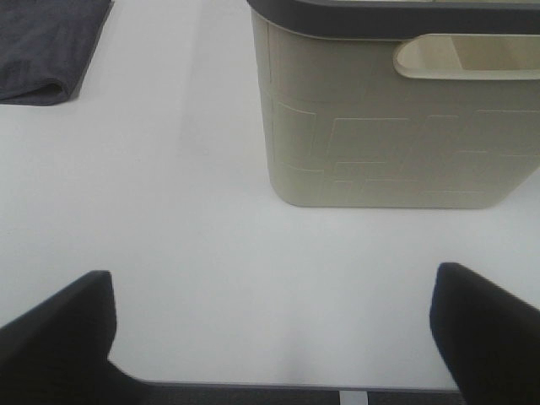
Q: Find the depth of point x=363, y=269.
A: Maybe 0.356 m.
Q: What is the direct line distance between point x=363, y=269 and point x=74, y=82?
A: The distance is about 0.362 m.
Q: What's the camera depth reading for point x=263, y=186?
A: Close to 0.401 m.
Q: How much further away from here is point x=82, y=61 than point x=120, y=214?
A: Estimated 0.094 m.
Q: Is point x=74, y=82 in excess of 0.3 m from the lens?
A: Yes.
